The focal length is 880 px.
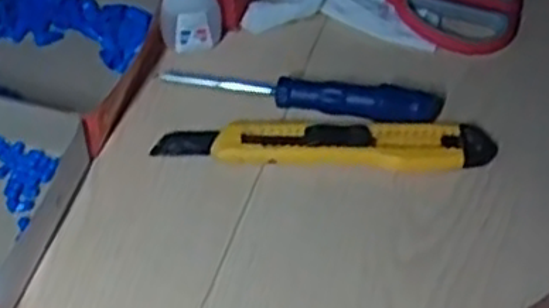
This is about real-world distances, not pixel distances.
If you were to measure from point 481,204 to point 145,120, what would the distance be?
19.1cm

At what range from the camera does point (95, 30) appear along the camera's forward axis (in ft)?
1.764

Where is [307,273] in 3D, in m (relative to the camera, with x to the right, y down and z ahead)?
(0.016, 0.059, 0.433)

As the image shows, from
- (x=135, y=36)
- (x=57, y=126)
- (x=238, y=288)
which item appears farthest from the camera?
(x=135, y=36)

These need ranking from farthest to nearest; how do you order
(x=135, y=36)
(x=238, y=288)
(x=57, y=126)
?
(x=135, y=36)
(x=57, y=126)
(x=238, y=288)

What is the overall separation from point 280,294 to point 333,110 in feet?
0.393

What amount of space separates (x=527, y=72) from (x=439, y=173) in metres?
0.099

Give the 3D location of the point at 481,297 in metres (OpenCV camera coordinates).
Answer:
(0.104, 0.072, 0.443)

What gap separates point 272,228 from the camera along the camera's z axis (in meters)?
0.443

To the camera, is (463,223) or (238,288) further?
(463,223)

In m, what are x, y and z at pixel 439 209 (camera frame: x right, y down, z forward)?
(0.087, 0.030, 0.468)

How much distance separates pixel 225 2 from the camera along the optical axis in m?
0.523

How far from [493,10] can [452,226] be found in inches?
6.10

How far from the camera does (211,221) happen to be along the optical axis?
1.503 feet

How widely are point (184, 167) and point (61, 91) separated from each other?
0.311 ft

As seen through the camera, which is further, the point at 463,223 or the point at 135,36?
the point at 135,36

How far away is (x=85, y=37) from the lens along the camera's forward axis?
541 mm

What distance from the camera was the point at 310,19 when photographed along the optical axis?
0.550 meters

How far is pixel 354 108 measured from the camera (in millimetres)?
494

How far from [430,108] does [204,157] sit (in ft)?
0.427

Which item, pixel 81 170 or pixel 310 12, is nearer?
pixel 81 170

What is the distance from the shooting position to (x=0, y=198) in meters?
0.464

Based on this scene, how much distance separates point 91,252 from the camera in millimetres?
454
